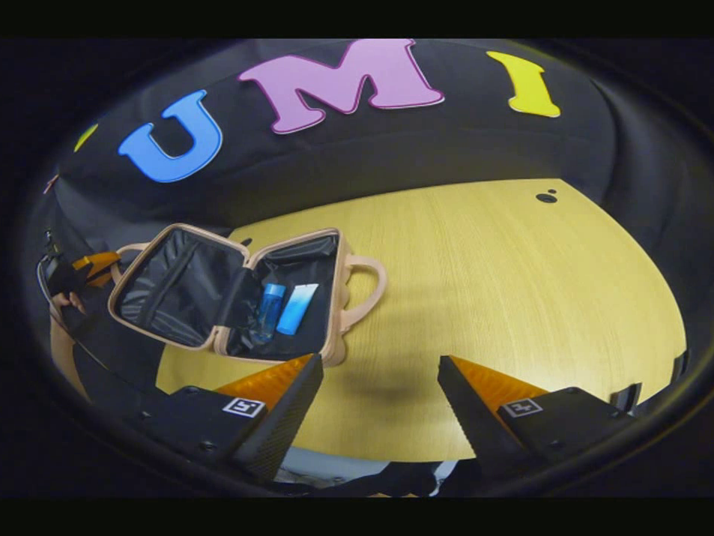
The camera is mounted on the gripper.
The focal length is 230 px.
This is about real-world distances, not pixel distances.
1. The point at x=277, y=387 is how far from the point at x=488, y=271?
368 mm.
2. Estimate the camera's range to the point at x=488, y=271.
340 mm.
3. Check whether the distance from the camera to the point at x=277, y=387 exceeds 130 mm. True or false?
False.
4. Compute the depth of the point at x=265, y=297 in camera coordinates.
403 mm.
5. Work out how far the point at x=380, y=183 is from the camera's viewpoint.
579 mm.
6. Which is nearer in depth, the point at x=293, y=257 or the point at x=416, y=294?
The point at x=416, y=294.
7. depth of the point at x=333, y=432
220 mm.
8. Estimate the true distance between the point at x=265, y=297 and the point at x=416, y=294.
275 mm.
